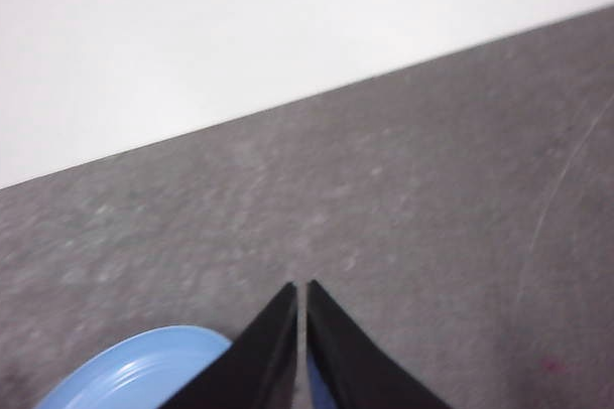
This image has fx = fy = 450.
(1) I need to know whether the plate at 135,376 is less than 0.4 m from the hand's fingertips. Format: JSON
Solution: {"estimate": true}
